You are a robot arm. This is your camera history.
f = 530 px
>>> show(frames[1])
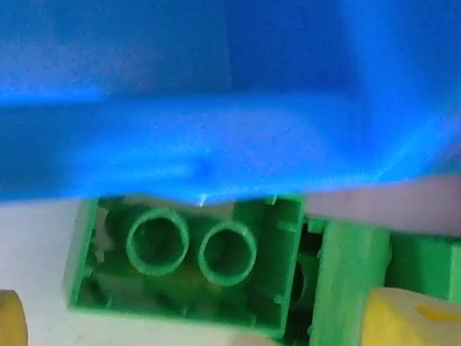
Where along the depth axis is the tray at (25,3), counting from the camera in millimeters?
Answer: From the lens, the tray at (25,3) is about 115mm away.
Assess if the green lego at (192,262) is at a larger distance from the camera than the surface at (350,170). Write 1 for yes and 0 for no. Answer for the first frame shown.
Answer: 1
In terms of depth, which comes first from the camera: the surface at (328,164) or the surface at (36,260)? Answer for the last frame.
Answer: From the camera's viewpoint, the closer of the surface at (328,164) and the surface at (36,260) is the surface at (328,164).
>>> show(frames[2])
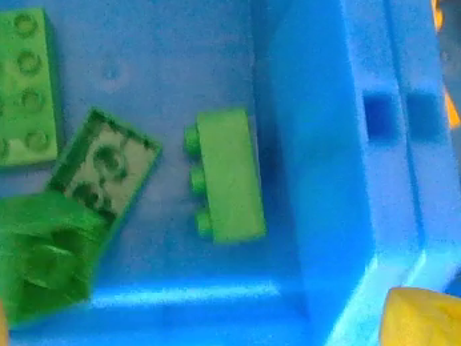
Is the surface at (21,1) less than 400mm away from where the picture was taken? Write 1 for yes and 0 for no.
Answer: 1
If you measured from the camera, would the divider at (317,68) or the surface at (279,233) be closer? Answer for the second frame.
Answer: Of the divider at (317,68) and the surface at (279,233), the shallower in depth is the divider at (317,68).
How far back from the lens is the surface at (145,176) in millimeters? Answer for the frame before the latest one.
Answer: Measured from the camera, the surface at (145,176) is 75mm away.
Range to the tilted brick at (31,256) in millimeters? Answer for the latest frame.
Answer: As far as I can tell, the tilted brick at (31,256) is 169mm from the camera.
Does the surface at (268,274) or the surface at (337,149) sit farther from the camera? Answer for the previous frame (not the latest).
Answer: Out of the surface at (268,274) and the surface at (337,149), the one further from the camera is the surface at (268,274).
